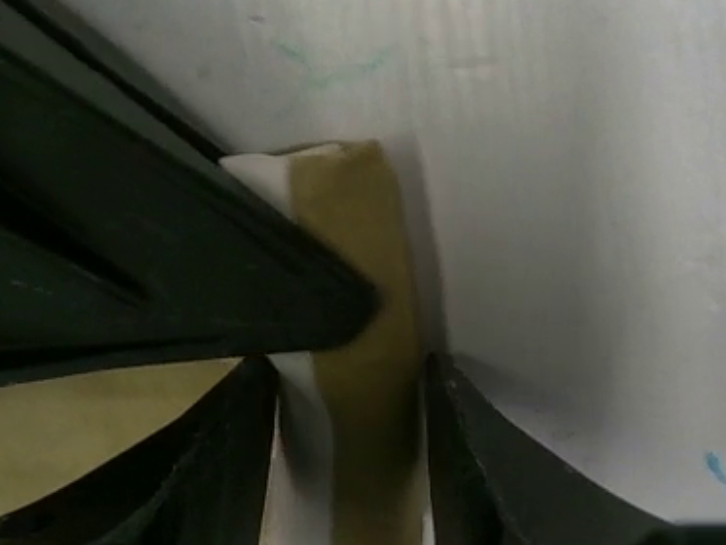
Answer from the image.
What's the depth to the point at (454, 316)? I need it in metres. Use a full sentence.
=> The point at (454, 316) appears at a camera distance of 0.148 m.
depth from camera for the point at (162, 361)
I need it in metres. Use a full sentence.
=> Relative to the camera, the point at (162, 361) sits at a depth of 0.125 m.
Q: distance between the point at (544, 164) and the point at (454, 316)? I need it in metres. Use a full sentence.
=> The direct distance between the point at (544, 164) and the point at (454, 316) works out to 0.034 m.
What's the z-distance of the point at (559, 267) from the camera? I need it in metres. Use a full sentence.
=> The camera sees the point at (559, 267) at a depth of 0.138 m.
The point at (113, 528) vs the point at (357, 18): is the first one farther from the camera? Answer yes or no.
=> no
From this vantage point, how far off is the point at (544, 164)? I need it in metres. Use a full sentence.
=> From where the picture was taken, the point at (544, 164) is about 0.133 m away.
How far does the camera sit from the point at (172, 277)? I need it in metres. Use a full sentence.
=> The point at (172, 277) has a depth from the camera of 0.120 m.
